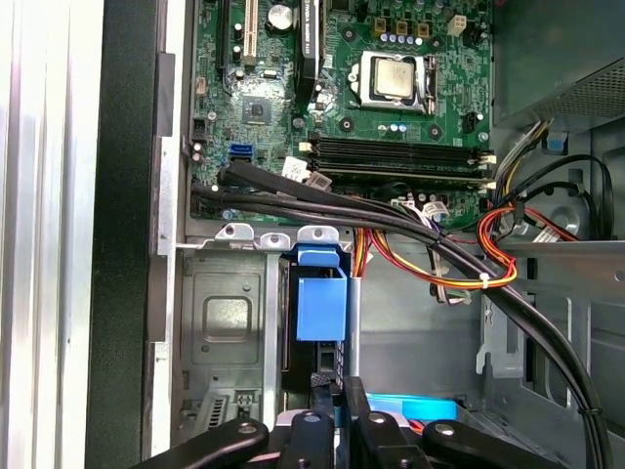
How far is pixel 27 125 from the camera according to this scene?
0.964 ft

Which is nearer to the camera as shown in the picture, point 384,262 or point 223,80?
point 223,80

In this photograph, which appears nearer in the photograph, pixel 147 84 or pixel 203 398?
pixel 147 84

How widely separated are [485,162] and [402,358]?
17.5 cm

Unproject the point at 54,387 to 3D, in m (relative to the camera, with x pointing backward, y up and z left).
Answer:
(-0.293, -0.113, 0.198)

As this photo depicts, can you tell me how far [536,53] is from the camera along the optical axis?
286 millimetres

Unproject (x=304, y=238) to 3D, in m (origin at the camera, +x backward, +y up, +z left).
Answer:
(-0.159, 0.000, 0.004)

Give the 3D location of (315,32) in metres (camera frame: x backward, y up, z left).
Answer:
(-0.239, 0.129, -0.002)

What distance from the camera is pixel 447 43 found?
1.061ft

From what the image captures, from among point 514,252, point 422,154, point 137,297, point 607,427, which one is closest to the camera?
point 137,297

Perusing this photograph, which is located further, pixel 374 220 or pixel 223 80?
pixel 223 80

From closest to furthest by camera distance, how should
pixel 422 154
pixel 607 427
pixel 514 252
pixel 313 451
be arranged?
pixel 313 451
pixel 607 427
pixel 514 252
pixel 422 154

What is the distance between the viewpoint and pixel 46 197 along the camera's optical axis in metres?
0.294

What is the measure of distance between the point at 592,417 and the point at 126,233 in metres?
0.242

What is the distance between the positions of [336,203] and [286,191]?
31mm

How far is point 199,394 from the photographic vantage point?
29.9 centimetres

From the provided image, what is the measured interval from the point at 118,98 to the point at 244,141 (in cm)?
16.4

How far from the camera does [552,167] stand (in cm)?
31.0

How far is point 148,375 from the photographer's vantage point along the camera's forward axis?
138 mm

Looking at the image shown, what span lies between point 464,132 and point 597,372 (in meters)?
0.199

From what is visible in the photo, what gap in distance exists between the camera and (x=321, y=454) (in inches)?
3.50

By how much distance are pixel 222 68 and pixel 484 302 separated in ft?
0.850

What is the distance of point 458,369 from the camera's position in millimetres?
333
